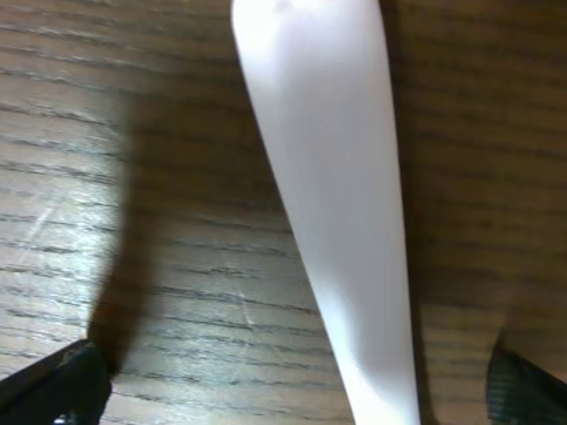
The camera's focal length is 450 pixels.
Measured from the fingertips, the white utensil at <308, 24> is 70 mm away.
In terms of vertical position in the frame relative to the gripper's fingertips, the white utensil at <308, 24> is further up.
